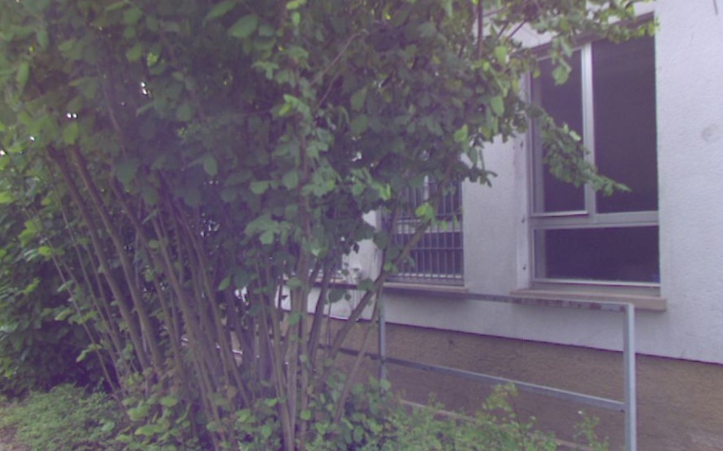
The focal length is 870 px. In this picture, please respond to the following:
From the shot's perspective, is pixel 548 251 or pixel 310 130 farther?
pixel 548 251

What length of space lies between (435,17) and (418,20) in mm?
365

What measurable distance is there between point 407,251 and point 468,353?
4672 millimetres

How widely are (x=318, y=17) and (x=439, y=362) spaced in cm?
629

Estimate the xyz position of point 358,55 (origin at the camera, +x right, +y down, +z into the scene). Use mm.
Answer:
(-18, -792, 4161)

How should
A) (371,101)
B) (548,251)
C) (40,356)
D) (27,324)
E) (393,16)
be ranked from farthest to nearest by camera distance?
1. (548,251)
2. (40,356)
3. (27,324)
4. (371,101)
5. (393,16)

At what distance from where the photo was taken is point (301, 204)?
4.00 meters

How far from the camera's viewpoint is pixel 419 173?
4488mm

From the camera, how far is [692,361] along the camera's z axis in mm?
6764

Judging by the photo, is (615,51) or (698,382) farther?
(615,51)

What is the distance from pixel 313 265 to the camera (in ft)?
14.2

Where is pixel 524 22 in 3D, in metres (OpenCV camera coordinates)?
(0.89, -1.09, 4.81)

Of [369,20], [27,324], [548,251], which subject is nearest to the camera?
[369,20]

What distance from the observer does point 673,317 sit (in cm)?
686

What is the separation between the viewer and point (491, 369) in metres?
8.79

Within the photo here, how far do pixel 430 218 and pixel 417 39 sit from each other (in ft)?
3.12

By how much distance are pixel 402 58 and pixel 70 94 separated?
1669 millimetres

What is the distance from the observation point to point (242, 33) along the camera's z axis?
13.1ft

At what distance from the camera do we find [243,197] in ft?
15.4

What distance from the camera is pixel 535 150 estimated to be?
8406 millimetres

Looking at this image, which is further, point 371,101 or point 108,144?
point 371,101

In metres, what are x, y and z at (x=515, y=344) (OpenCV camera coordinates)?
(1.49, 1.13, 8.46)

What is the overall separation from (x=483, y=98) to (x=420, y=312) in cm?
561
